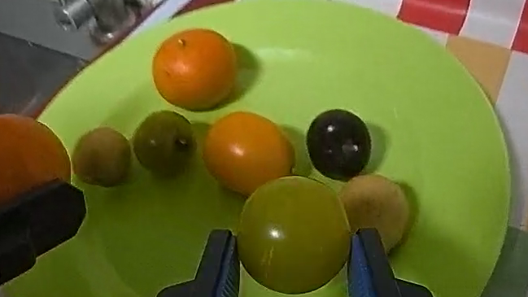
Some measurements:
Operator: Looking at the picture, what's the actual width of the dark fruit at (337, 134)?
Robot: 25 millimeters
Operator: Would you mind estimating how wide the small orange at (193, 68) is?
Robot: 40 millimeters
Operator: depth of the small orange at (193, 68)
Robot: 226 millimeters
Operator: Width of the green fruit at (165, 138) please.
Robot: 26 millimeters
